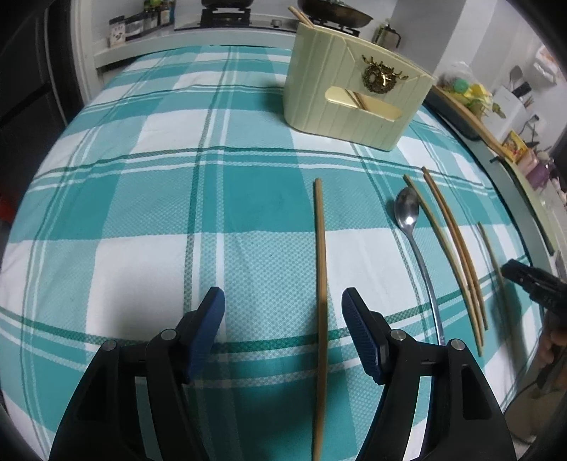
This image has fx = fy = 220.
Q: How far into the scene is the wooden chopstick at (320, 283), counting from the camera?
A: 5.7 in
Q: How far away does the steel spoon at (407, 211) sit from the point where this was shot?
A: 7.1 in
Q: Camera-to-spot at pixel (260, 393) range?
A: 4.0 in
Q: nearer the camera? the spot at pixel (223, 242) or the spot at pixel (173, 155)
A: the spot at pixel (223, 242)
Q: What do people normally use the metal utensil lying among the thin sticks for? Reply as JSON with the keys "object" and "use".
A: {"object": "spoon", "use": "scooping, stirring and eating food"}
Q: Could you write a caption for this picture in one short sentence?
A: A robot gripper hovers over a checked tablecloth set with scattered utensils.
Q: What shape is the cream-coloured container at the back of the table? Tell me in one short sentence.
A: It is a boxy shape with flat sides and a wider top than bottom.
